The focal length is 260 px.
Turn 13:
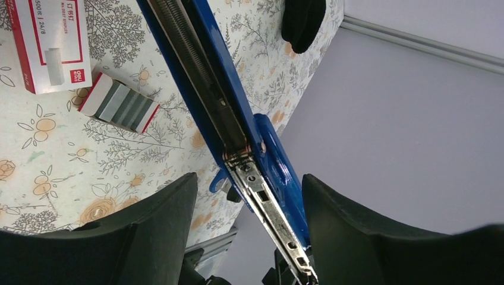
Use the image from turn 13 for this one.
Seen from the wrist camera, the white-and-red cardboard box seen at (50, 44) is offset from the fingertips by 13.1 centimetres left.
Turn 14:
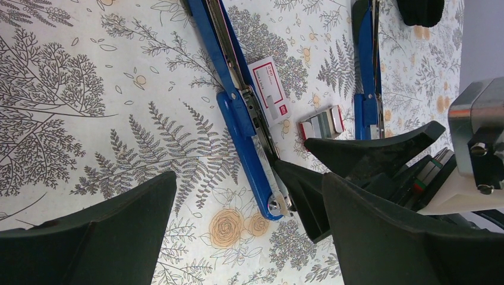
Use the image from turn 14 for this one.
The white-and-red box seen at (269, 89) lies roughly 14.4 centimetres from the fingertips.
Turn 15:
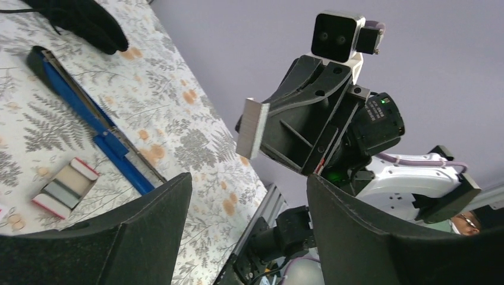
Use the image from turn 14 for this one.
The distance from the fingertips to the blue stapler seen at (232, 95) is 10.8 centimetres.
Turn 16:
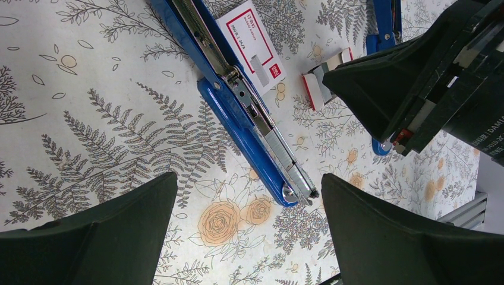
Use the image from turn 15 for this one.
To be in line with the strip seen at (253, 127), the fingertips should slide 0.2 centimetres right.
